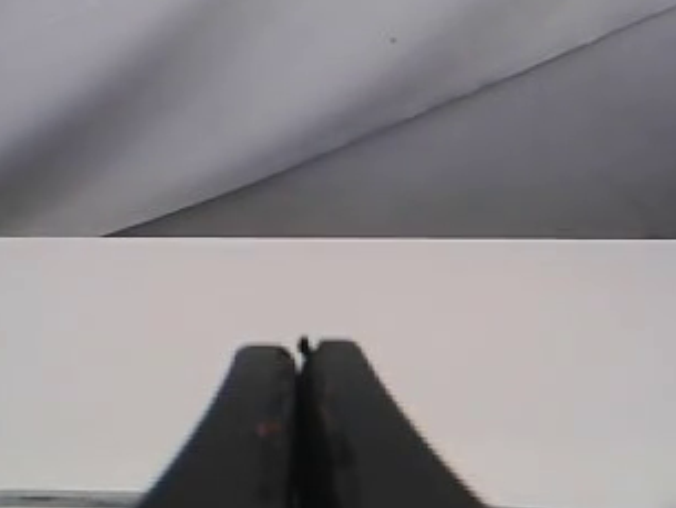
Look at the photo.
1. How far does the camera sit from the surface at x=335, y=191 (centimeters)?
I'd estimate 88.5 centimeters.
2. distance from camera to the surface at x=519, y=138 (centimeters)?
Maybe 88.9 centimeters.
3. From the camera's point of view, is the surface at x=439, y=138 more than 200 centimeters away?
no
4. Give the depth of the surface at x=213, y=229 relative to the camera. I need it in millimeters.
Roughly 880 millimeters from the viewpoint.
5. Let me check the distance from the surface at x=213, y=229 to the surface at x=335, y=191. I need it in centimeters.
Roughly 10.4 centimeters.
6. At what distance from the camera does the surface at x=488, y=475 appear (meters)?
0.492 meters, roughly.
